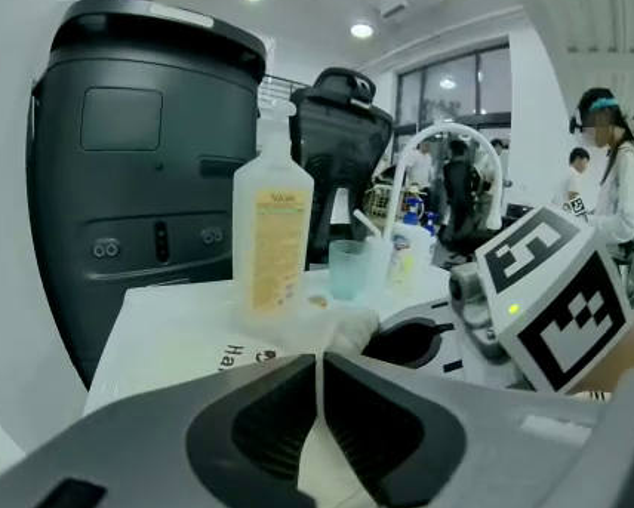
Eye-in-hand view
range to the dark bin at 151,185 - 37.8 centimeters
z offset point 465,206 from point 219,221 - 96.8 centimeters
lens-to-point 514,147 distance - 302.9 centimeters
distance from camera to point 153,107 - 33.1 centimeters
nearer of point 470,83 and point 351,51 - point 470,83
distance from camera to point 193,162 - 42.4 centimeters
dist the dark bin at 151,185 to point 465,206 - 183.0 centimeters
